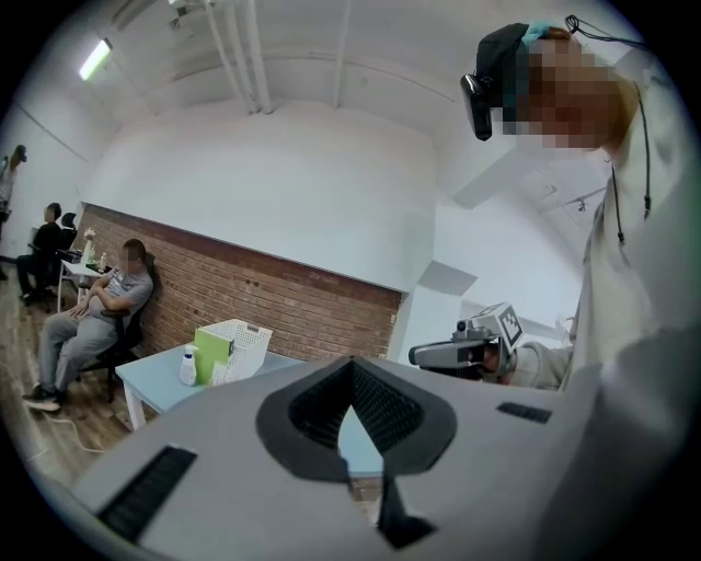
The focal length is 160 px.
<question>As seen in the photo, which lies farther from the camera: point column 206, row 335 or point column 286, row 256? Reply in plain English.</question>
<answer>Point column 286, row 256 is further.</answer>
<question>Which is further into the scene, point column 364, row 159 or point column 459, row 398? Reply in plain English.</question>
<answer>It's point column 364, row 159.</answer>
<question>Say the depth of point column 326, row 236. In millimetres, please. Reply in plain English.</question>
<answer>1075 millimetres or so.</answer>
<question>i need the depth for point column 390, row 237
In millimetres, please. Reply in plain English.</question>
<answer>Its depth is about 1138 millimetres.</answer>
